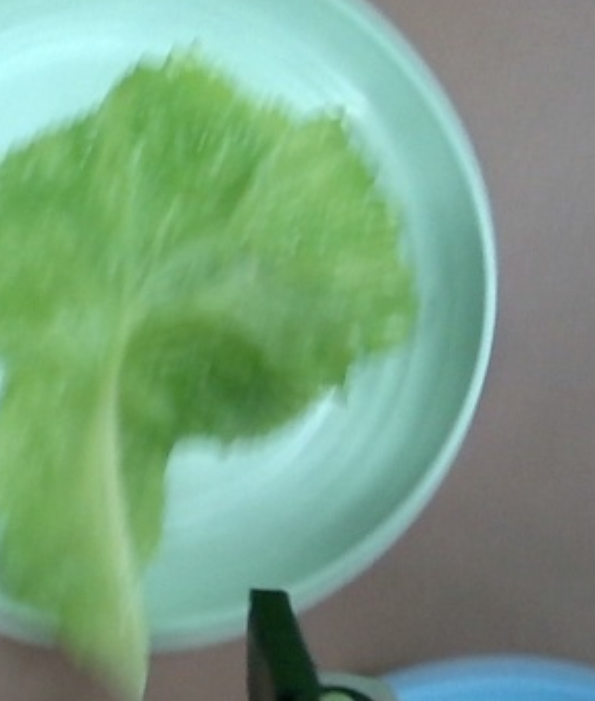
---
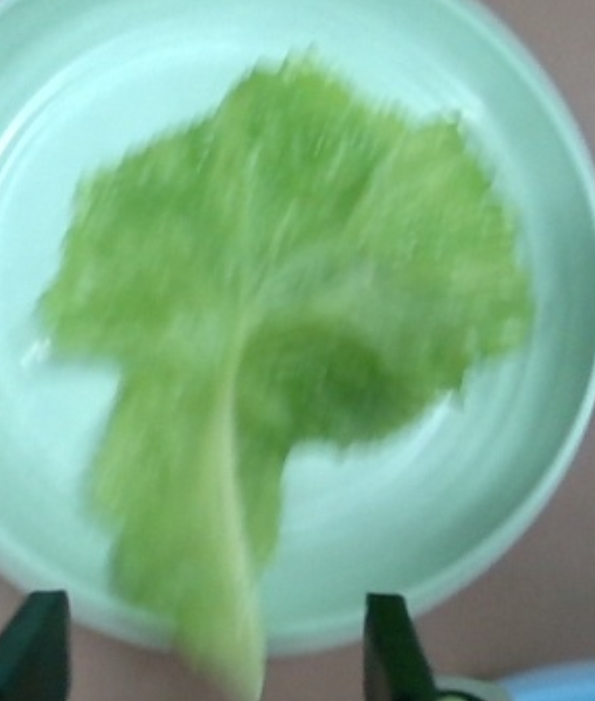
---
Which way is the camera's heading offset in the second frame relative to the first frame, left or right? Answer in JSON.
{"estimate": "left"}
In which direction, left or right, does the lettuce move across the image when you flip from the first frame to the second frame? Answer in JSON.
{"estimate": "right"}
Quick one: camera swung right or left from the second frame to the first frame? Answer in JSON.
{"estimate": "right"}
